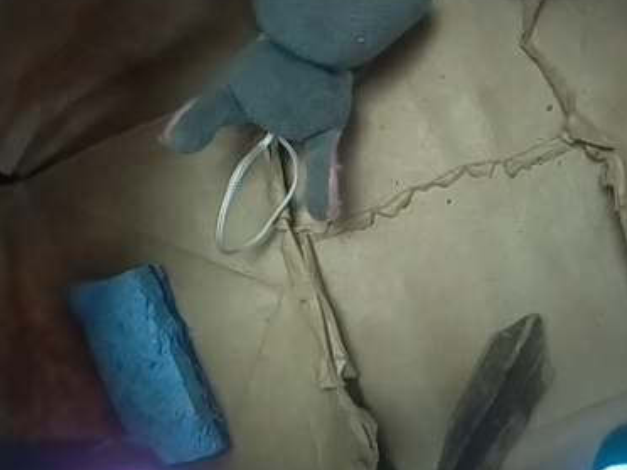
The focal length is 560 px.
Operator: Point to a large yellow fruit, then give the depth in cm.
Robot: No large yellow fruit visible.
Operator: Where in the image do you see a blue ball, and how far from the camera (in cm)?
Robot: Blue ball not visible.
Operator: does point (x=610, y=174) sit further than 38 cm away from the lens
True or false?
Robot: False.
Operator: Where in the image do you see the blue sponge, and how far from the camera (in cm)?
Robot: (x=147, y=357), 18 cm
